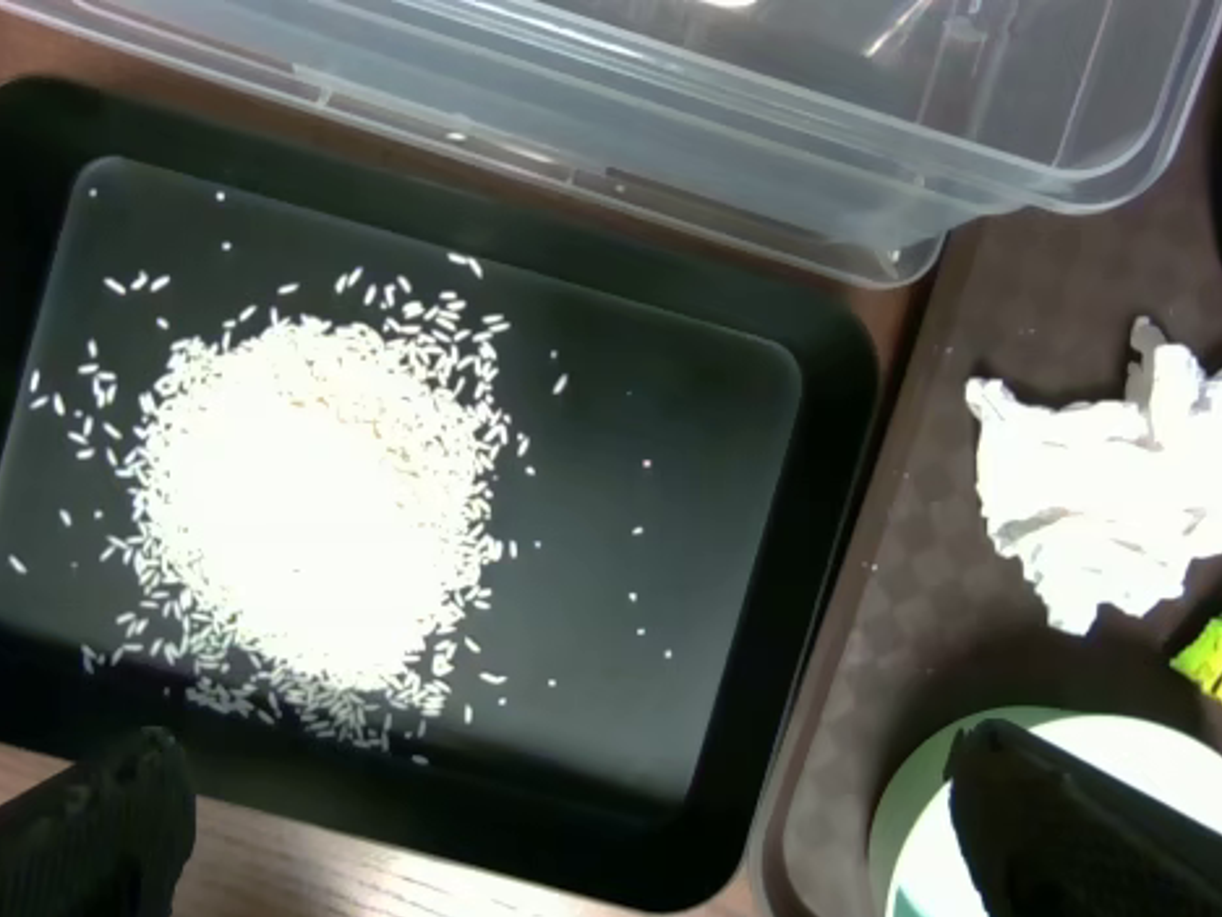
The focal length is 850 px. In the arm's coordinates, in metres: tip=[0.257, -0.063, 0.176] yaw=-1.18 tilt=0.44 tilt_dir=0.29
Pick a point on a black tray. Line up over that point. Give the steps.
Black tray: at (614, 826)
Where the gripper would land: (535, 567)
Gap right in the image ≈ 0.027 m
Gap up in the image ≈ -0.086 m
Image right, in the arm's axes = (cos(yaw), sin(yaw)) = (cos(-1.18), sin(-1.18)) = (0.381, -0.925)
Image up, in the arm's axes = (-sin(yaw), cos(yaw)) = (0.925, 0.381)
Move = gap right × image right + gap up × image up = 0.027 × (0.381, -0.925) + (-0.086) × (0.925, 0.381) = (-0.069, -0.058) m
New position = tip + move = (0.257, -0.063) + (-0.069, -0.058) = (0.188, -0.121) m
Length of the move = √((-0.069)² + (-0.058)²) = 0.090 m
Lined up already (within 0.02 m)? 0.090 ≥ 0.02, so no
